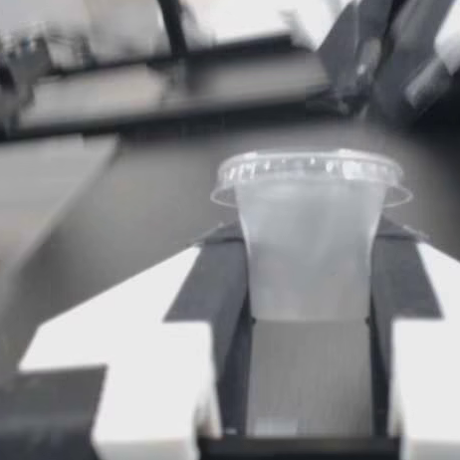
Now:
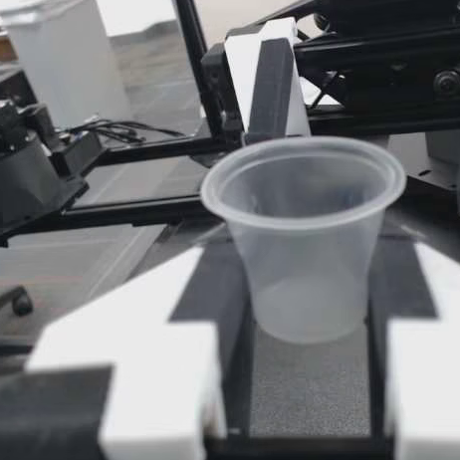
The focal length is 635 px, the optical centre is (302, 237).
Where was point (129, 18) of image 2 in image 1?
out of view
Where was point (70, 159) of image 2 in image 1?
[15, 71]
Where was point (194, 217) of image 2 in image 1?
[150, 131]
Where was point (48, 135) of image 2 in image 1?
out of view
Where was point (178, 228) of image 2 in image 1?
[133, 142]
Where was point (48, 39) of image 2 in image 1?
out of view
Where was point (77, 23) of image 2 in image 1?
out of view
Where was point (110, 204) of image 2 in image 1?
[59, 118]
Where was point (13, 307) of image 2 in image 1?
out of view
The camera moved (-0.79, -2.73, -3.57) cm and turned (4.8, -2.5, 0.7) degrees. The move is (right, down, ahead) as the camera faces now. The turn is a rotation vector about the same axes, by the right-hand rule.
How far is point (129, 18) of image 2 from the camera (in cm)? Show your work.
Match in image 1: out of view, so can't triangulate
Depth: about 451.8 cm
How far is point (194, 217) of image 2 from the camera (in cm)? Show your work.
Match in image 1: (150, 131)
Lens distortion: small
Corrected for the turn = (150, 131) rotated by (-4.8, 2.5, -0.7) degrees = (179, 187)
Parallax in y = 187 - 217 = -30 px
Pixels from centre = 187 - 237 = -50 px
Depth = (focal length * move down - pixels from centre * move ahead) / parallax = (635 * (-2.73) - (-50) * (-3.57)) / (-30) = (-1733.55 - 178.5) / (-30) = -1912.05 / (-30) = 63.7 cm
